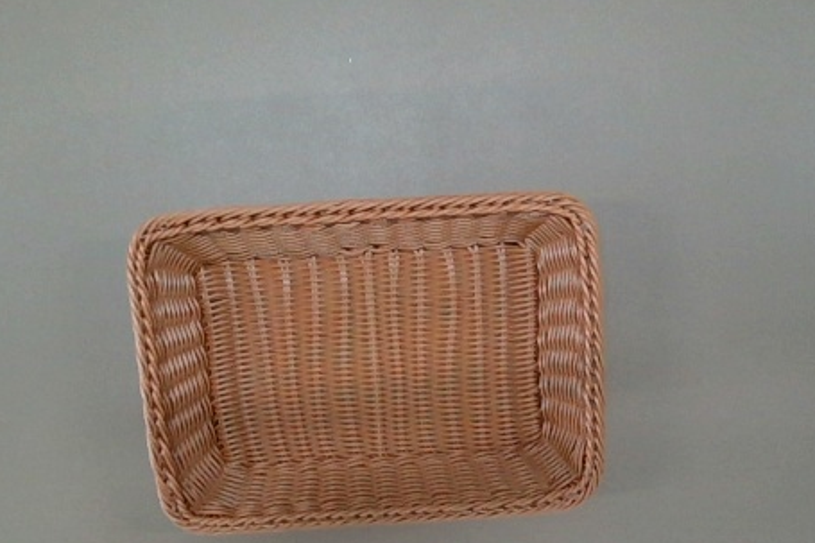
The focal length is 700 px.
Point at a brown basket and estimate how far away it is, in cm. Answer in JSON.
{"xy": [355, 361], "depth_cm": 57.3}
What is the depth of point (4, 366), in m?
0.57
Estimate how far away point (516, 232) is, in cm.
54.6
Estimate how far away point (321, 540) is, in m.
0.59
